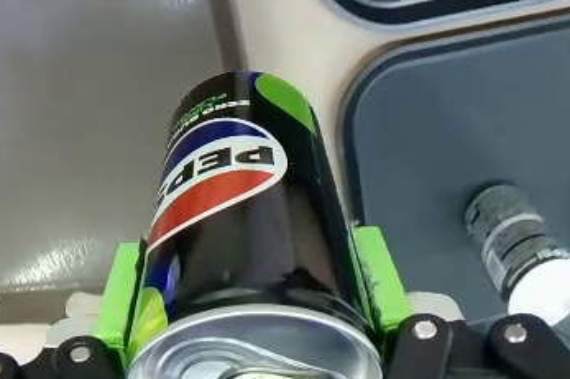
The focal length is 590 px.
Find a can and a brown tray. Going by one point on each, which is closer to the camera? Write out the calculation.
Can: pixel (253, 355), depth: about 9.7 cm
Brown tray: pixel (27, 95), depth: about 41.6 cm
Comparison: 9.7 < 41.6
Closer to the camera: can
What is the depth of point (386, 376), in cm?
8.2
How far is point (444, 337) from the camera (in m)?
0.090
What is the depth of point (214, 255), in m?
0.107
